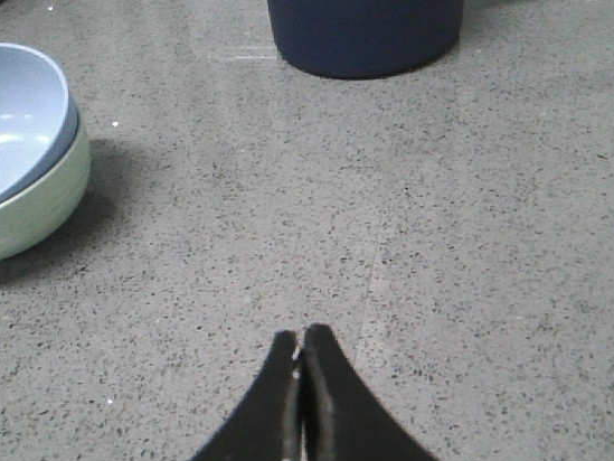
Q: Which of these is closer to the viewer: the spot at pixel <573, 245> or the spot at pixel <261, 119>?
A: spot at pixel <573, 245>
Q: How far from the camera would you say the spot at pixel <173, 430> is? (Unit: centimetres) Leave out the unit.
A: 24.2
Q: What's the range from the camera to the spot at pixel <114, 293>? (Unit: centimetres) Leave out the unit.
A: 30.1
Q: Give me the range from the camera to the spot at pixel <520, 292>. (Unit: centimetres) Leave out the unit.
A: 27.2
